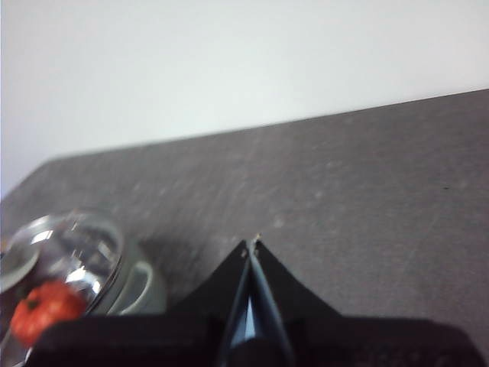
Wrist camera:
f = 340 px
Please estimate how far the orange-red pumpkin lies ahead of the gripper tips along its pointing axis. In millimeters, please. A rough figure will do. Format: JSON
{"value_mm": 198}
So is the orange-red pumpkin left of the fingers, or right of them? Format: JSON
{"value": "left"}
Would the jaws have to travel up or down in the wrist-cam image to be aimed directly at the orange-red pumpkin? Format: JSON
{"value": "down"}
